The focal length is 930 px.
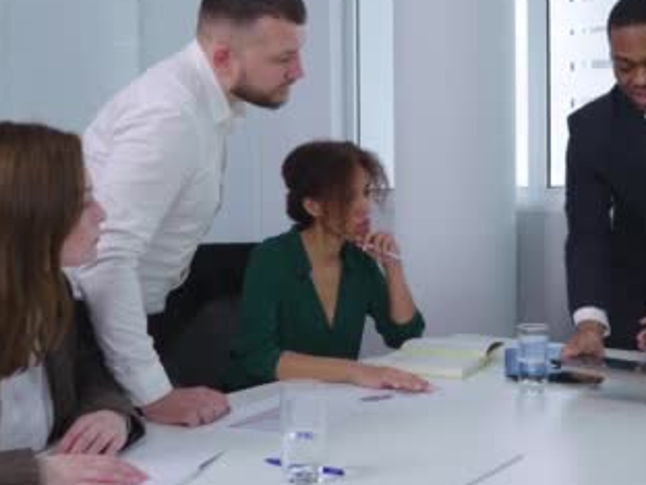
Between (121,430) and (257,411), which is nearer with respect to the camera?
(121,430)

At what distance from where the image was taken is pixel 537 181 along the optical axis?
3542mm

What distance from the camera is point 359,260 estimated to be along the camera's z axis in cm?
240

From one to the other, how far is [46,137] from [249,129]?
285 cm

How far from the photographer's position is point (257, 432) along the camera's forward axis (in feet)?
5.00

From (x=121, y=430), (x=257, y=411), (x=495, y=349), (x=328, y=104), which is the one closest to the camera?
(x=121, y=430)

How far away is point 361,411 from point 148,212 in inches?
20.3

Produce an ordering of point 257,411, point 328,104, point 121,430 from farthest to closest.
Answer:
point 328,104 → point 257,411 → point 121,430

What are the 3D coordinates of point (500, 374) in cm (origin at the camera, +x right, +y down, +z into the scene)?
(39, 29, 201)

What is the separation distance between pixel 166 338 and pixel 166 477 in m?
1.16

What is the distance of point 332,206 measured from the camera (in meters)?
2.28

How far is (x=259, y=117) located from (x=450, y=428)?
9.16 ft

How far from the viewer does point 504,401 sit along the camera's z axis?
1740 millimetres

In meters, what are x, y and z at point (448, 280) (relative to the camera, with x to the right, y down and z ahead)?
(0.44, 0.13, 3.26)

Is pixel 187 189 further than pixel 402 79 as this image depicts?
No

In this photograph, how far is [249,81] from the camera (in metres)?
1.91

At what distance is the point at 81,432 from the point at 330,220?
1037 mm

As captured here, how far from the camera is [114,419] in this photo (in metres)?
1.43

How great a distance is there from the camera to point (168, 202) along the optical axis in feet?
5.48

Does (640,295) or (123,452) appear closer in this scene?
(123,452)

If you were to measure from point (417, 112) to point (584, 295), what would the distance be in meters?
1.15

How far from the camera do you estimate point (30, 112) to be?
321cm

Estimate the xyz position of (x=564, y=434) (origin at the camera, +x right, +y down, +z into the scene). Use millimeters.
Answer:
(391, 310, 1491)
